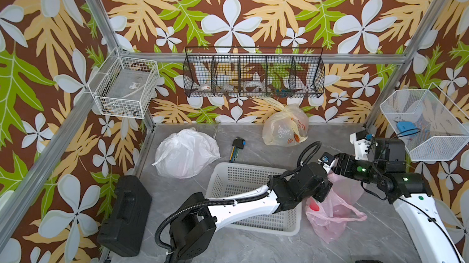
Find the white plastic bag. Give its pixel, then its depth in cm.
(197, 151), 96.6 cm
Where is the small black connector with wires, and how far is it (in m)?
(238, 144), 1.124 m
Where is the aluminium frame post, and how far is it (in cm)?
(392, 86), 104.8 cm
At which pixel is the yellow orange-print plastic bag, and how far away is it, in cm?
(287, 127), 106.8 cm
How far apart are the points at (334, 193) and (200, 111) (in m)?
0.774
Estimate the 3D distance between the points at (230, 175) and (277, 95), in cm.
39.6
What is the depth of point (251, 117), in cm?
123.9
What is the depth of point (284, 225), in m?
0.879
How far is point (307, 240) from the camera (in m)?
0.852
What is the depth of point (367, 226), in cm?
89.0
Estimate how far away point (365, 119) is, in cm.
124.5
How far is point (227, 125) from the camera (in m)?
1.254
